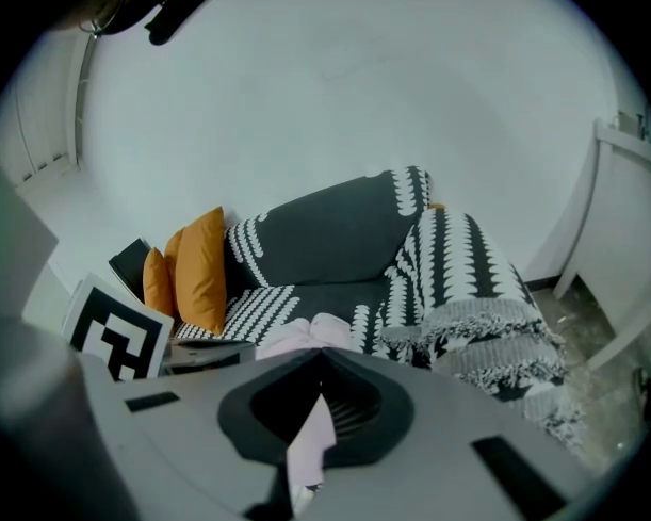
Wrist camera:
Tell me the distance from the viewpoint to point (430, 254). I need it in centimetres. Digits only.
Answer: 28.3
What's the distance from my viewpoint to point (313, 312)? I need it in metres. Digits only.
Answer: 0.493
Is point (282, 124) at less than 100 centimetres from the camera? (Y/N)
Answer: Y
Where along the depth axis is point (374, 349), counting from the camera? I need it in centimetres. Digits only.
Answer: 32.7
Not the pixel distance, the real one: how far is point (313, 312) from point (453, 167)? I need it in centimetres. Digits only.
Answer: 61.7
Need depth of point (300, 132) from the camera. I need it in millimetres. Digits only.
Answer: 410
